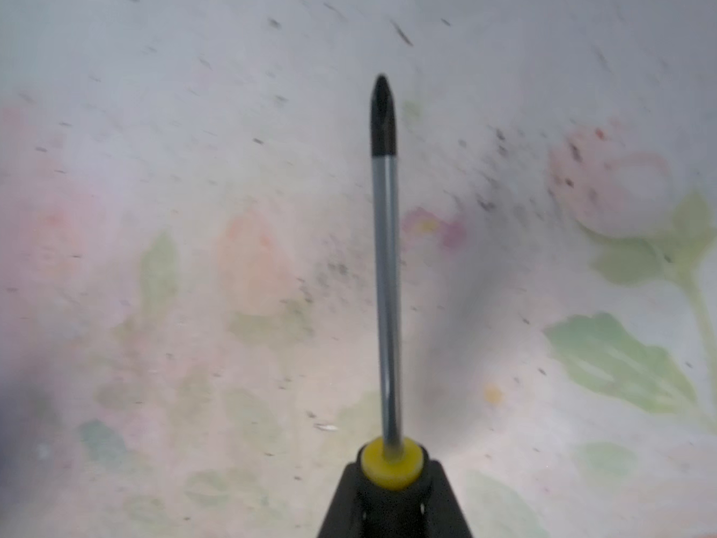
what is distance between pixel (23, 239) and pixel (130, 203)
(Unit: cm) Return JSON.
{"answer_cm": 10.6}
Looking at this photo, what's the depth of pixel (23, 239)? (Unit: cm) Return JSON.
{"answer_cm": 26.6}
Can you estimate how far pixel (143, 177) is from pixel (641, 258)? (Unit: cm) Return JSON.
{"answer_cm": 24.4}
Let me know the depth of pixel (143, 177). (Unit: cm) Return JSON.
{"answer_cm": 21.5}
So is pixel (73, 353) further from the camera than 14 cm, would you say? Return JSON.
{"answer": true}
